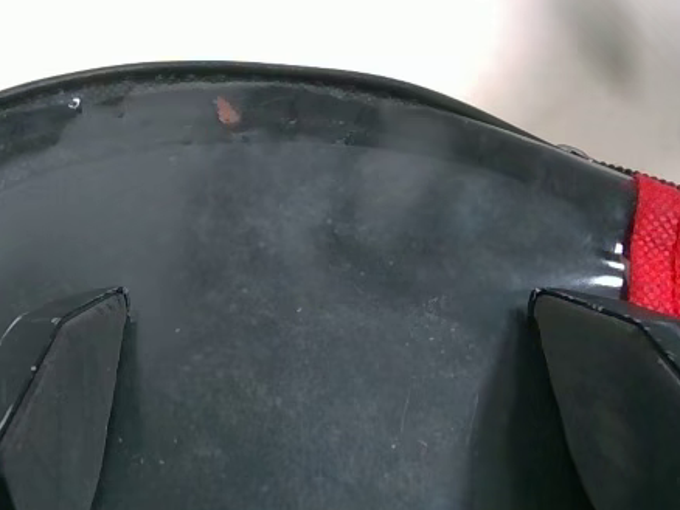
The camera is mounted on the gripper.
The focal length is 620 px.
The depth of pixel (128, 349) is 10.2 centimeters.
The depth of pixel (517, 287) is 11.5 centimeters.
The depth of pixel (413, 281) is 11.4 centimeters.
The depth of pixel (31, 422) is 6.3 centimeters.
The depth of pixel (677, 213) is 11.5 centimeters.
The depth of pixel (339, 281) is 11.2 centimeters.
